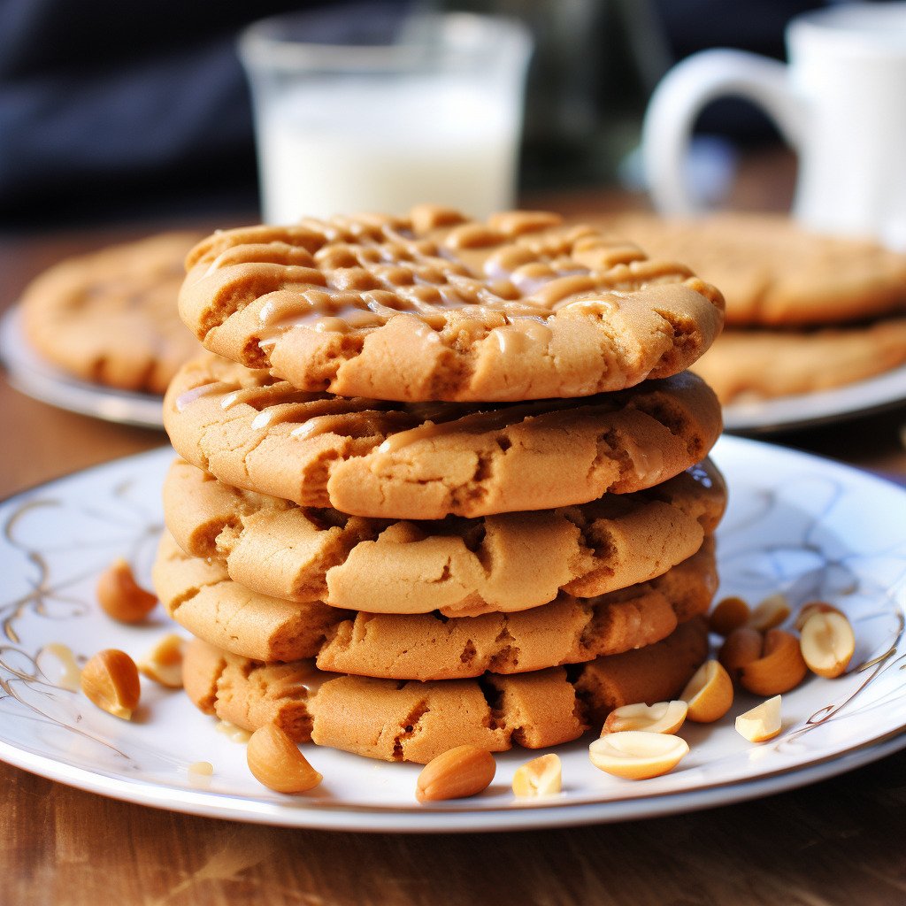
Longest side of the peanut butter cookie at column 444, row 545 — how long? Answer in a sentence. The estimated length of the peanut butter cookie at column 444, row 545 is 0.073 m.
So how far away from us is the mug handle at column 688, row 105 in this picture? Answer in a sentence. Measured from the camera, the mug handle at column 688, row 105 is 0.540 m away.
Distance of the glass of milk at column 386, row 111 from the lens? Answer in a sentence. From where the picture was taken, the glass of milk at column 386, row 111 is about 0.531 m away.
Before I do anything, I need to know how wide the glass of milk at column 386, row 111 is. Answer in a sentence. The glass of milk at column 386, row 111 measures 0.075 m across.
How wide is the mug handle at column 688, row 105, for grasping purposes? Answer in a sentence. To grasp the mug handle at column 688, row 105, the gripper must open about 0.042 m.
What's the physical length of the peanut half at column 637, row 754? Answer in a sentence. The longest side of the peanut half at column 637, row 754 is approximately 0.013 m.
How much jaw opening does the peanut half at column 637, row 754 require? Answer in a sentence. The true width of the peanut half at column 637, row 754 is 0.007 m.
